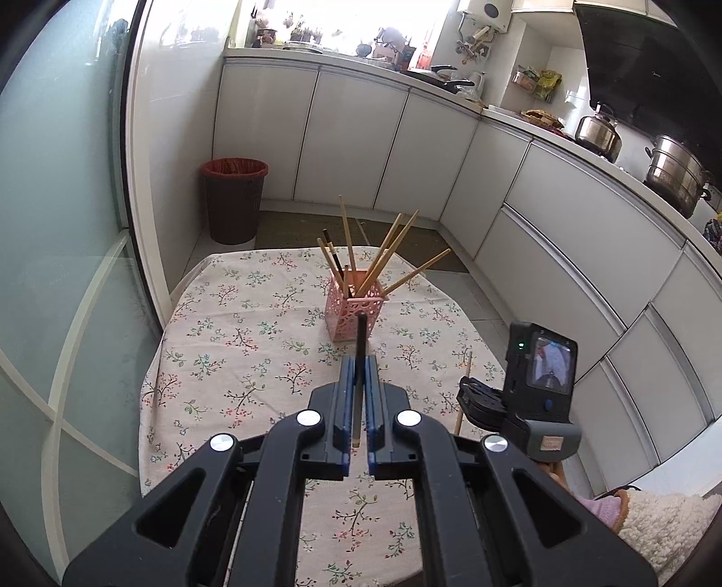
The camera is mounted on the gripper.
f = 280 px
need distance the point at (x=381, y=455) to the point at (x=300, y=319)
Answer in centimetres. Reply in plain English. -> The real-world distance between the point at (x=381, y=455) and the point at (x=300, y=319) is approximately 43.4 cm.
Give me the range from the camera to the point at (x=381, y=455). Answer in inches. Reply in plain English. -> From the lens, the point at (x=381, y=455) is about 2.6 in away.
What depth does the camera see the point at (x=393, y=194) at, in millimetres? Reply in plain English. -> The range from the camera to the point at (x=393, y=194) is 1341 mm.
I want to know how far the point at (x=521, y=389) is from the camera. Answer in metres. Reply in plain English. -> In camera coordinates, the point at (x=521, y=389) has a depth of 0.188 m.
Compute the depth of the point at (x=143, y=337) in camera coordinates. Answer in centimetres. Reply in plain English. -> The point at (x=143, y=337) has a depth from the camera of 33.9 cm.
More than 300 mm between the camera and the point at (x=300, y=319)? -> yes
